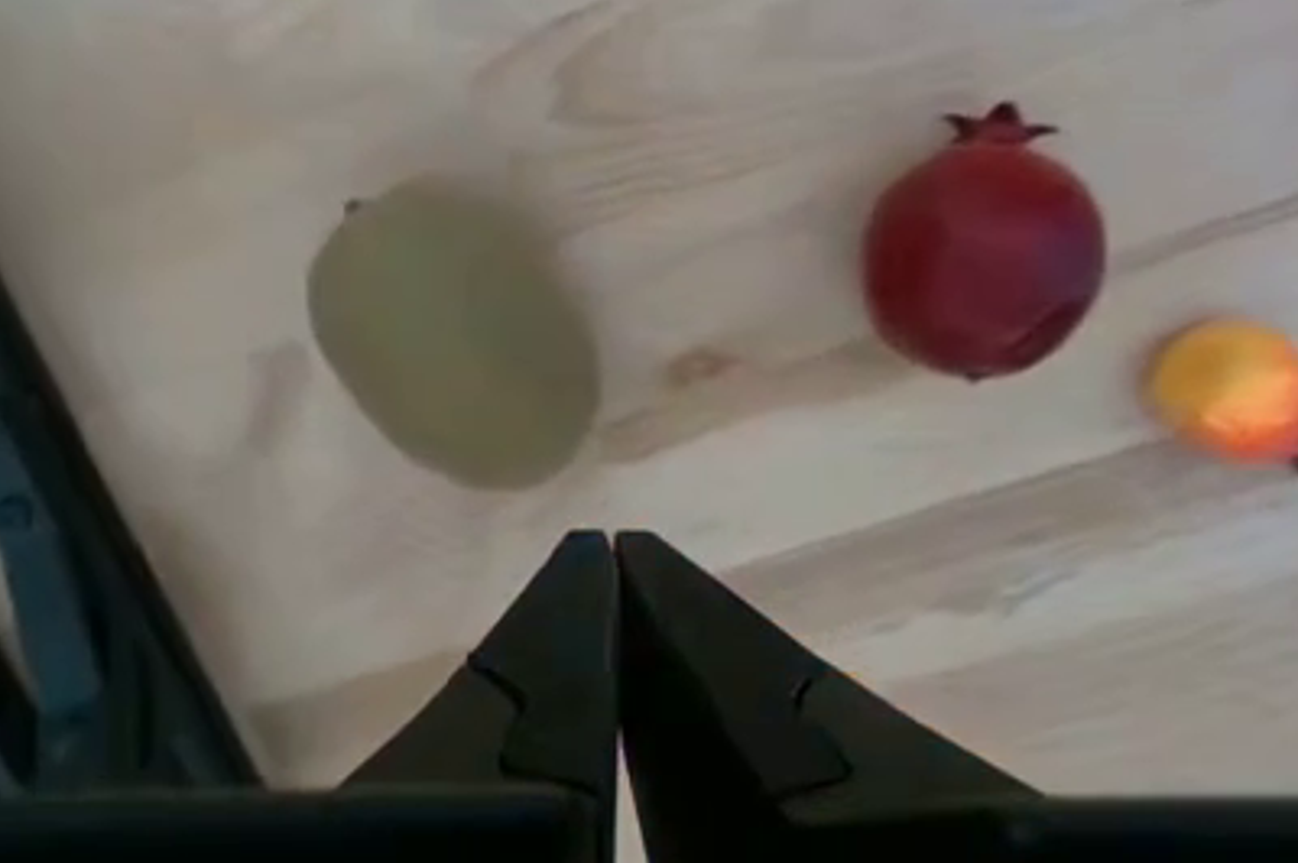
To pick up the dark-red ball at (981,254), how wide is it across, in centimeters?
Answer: 4.3 cm
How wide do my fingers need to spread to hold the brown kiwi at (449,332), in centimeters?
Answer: 5.0 cm
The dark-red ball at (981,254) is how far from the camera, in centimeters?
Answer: 19.3 cm
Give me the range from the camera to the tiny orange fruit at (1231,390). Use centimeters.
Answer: 22.1 cm
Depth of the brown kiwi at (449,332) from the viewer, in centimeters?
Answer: 20.4 cm
